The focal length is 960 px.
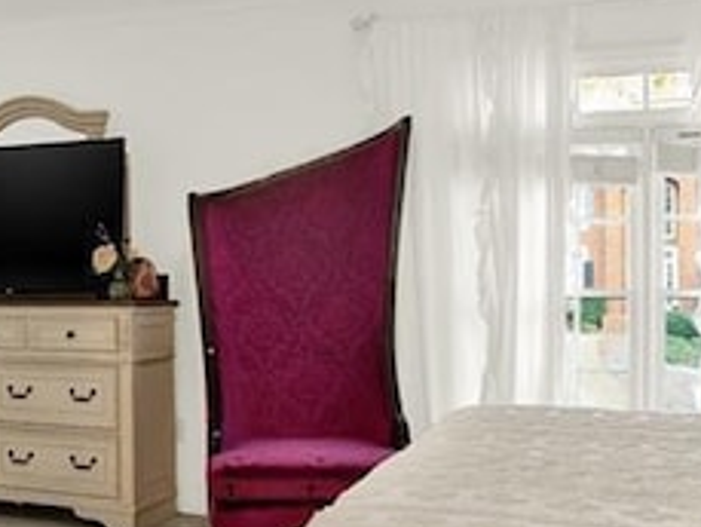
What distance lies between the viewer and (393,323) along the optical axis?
13.0 feet

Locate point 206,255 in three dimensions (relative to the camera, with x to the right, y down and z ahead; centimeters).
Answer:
(-59, -3, 387)

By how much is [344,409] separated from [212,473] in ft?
2.31

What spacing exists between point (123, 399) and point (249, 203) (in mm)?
997

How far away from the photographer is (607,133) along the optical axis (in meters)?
4.18

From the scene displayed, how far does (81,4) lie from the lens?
436 centimetres

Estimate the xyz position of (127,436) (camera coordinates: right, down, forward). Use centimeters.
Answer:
(-96, 74, 401)

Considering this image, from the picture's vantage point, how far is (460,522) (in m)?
1.51

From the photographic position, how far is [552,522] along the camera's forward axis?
155 cm

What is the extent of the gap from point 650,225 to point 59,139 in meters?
2.69

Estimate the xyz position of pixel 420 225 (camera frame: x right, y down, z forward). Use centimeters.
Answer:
(27, -16, 413)

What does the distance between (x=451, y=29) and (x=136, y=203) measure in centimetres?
161

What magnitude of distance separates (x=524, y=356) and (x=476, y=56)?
1240mm

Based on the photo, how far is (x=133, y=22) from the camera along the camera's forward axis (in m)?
4.49

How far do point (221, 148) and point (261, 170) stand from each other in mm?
219

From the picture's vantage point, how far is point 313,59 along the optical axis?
4.29 meters

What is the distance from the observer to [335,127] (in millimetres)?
4241

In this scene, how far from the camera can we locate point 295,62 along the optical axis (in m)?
4.30
